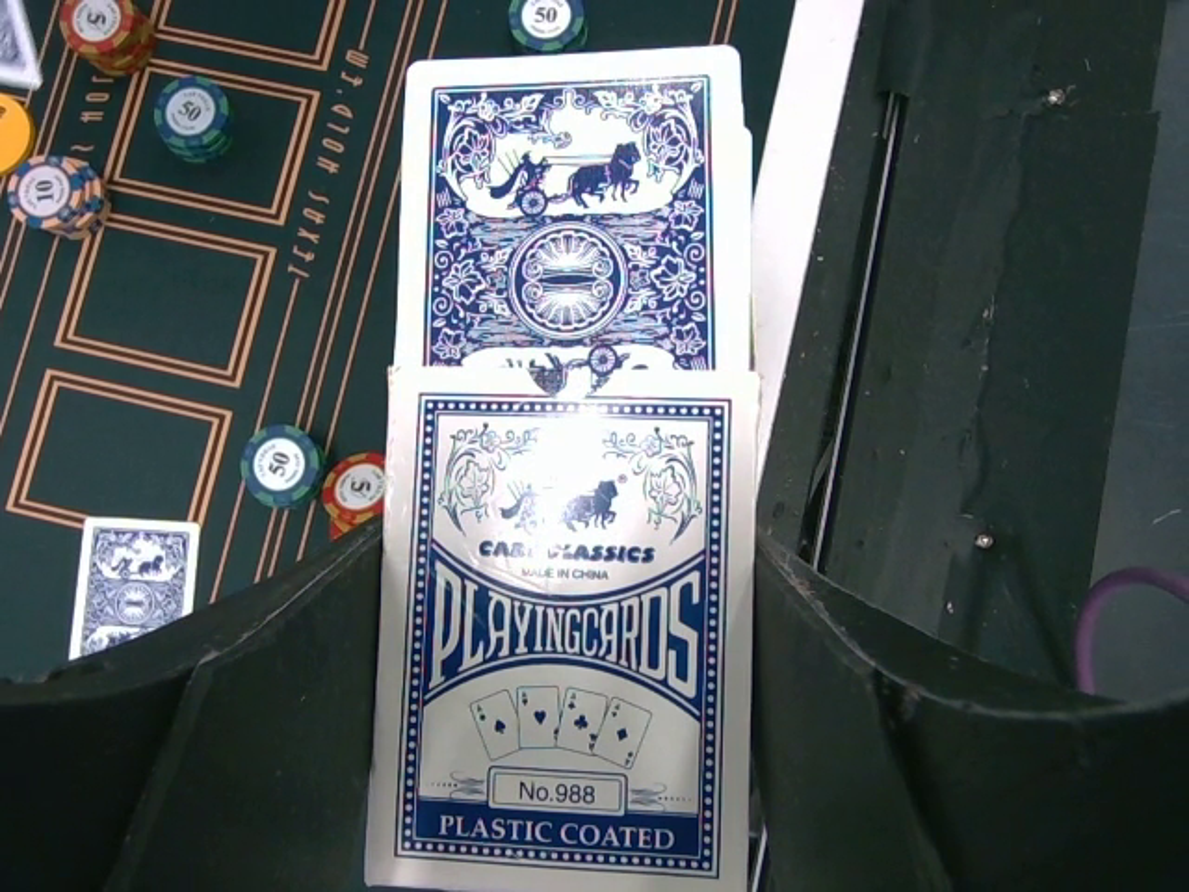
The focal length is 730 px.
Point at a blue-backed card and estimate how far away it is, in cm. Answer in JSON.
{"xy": [138, 565], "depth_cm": 38.2}
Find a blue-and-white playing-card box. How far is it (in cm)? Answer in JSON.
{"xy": [563, 686], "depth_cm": 12.2}
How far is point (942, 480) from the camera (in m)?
0.376
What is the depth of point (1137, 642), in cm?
36.8
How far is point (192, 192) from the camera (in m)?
0.400
